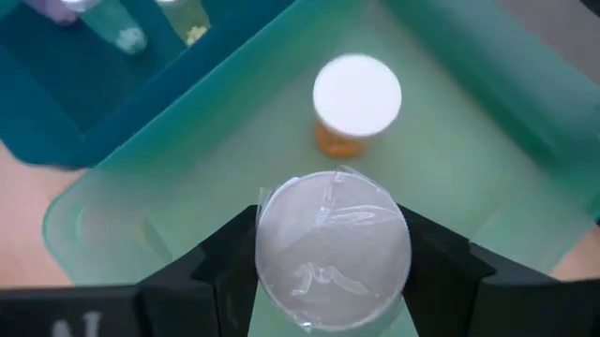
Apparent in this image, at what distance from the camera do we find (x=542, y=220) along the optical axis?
8.13 inches

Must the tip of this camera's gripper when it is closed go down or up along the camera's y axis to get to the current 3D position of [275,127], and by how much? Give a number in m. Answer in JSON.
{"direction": "up", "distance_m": 0.048}

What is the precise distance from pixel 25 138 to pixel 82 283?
0.100m

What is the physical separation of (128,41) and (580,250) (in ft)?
1.138

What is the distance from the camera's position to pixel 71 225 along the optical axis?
0.208 m

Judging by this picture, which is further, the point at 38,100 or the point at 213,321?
the point at 38,100

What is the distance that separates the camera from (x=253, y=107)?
22.3 cm

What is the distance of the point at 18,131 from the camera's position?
0.161m

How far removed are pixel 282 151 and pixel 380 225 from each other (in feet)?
0.458

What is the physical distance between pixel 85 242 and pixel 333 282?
19.8cm

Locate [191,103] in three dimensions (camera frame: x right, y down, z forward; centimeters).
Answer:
(-7.9, -4.8, 22.3)

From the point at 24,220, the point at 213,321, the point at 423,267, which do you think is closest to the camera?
the point at 213,321

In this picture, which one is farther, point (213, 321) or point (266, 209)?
point (266, 209)

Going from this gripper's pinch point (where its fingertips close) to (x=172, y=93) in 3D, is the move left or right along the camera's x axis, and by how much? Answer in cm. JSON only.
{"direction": "left", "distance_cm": 8.0}

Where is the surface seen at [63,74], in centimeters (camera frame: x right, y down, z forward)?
(-17.9, -7.2, 22.8)

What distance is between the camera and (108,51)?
231 mm

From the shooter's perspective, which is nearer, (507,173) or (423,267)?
(423,267)

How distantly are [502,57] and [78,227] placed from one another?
0.305 m

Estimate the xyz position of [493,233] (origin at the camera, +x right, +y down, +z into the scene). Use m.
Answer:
(0.131, 0.044, 0.205)

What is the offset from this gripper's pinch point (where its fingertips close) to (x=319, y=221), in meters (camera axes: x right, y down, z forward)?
(-0.005, -0.004, -0.024)

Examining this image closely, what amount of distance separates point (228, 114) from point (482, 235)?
0.195m

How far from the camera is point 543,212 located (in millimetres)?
207

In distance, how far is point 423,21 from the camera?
0.725 feet

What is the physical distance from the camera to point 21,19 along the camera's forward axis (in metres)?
0.237

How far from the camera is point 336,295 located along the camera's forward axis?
0.082m

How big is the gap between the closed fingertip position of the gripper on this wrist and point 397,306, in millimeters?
125

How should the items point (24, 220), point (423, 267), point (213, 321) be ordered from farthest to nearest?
1. point (24, 220)
2. point (423, 267)
3. point (213, 321)
